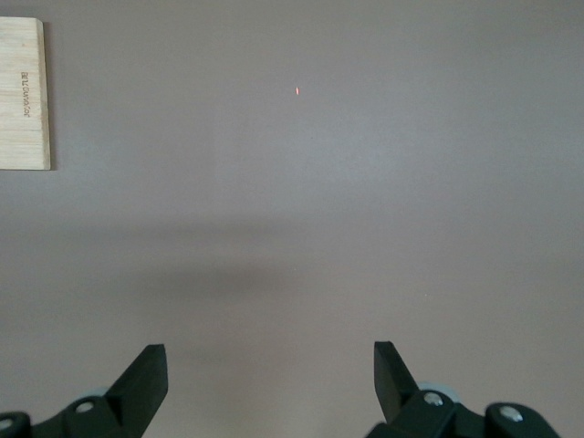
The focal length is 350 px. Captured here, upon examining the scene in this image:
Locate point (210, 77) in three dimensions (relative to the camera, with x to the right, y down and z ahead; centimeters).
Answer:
(-13.6, -23.1, 56.8)

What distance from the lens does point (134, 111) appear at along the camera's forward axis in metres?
0.575

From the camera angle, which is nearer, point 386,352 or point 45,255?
point 386,352

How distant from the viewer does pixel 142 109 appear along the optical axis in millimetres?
574

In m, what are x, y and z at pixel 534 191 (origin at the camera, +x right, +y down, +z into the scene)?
(0.402, -0.049, 0.586)

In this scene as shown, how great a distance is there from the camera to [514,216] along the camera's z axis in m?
0.591

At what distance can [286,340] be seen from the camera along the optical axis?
0.620 m

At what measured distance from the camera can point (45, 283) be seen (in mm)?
609

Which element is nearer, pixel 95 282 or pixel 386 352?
pixel 386 352

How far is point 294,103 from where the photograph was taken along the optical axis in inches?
22.51

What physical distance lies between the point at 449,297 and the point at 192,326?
1.474 feet

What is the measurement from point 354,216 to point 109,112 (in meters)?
0.440

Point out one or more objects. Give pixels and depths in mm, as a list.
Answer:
- cutting board (23, 90): 556 mm

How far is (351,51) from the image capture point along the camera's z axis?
1.842 ft

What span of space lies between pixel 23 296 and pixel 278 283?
44.8 cm

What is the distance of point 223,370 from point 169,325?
0.126m

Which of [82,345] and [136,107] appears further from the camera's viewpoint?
[82,345]

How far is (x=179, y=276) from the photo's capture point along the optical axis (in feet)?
1.993
